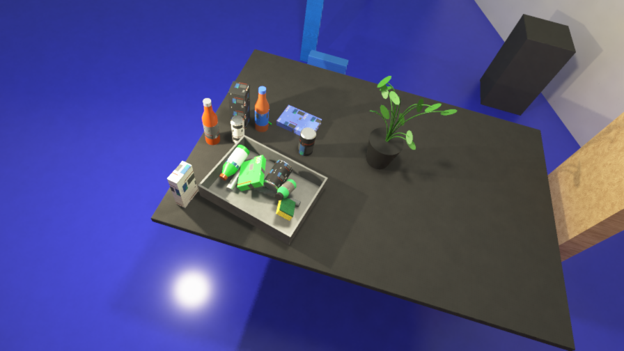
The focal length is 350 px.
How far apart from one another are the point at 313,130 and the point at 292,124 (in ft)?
0.548

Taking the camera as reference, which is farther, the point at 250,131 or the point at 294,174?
the point at 250,131

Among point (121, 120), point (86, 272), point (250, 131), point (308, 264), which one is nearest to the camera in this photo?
point (308, 264)

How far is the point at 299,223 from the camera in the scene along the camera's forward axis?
4.245 feet

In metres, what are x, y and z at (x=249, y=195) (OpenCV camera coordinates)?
(-0.248, 0.079, 1.409)

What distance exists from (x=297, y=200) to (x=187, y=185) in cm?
41.2

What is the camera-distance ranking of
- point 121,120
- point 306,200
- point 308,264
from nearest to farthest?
1. point 308,264
2. point 306,200
3. point 121,120

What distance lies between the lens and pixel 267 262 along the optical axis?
2.024 metres

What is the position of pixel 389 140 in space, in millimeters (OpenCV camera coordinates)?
(328, -148, 1495)

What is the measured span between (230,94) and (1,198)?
163.7 cm

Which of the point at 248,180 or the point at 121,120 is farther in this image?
the point at 121,120

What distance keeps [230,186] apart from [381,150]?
0.628 meters

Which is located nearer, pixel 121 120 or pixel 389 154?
pixel 389 154

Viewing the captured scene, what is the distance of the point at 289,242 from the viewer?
129.3 cm

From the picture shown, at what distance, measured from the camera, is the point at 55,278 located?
6.012 feet

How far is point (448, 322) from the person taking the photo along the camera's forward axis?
77.46 inches

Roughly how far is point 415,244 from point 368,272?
0.774ft

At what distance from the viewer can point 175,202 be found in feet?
4.387

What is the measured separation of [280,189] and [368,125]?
621 millimetres

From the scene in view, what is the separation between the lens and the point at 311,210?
55.50 inches

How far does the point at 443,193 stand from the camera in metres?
1.542

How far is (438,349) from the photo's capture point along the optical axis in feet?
6.161

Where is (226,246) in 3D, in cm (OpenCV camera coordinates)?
(-49.3, 41.2, 204.6)
